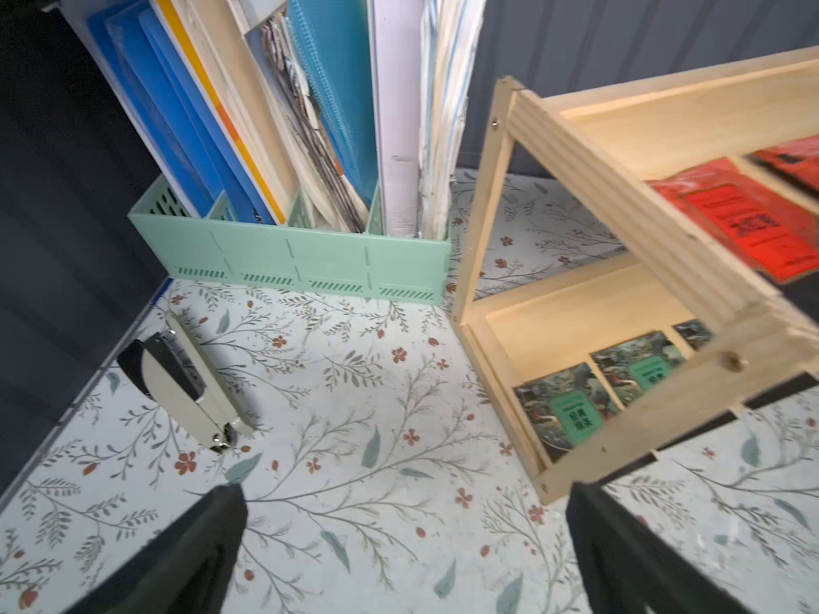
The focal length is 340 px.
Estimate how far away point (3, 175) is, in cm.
27.0
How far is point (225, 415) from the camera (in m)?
0.294
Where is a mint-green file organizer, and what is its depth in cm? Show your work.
Pixel: (291, 257)
Endpoints: (132, 222), (449, 256)
Span in the image = sqrt((449 - 132)^2 + (256 - 222)^2) = 319 px
Actual span ≈ 32.9 cm
Depth = focal length * actual span / span in the image = 340 * 32.9 / 319 = 35.1 cm
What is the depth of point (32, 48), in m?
0.274
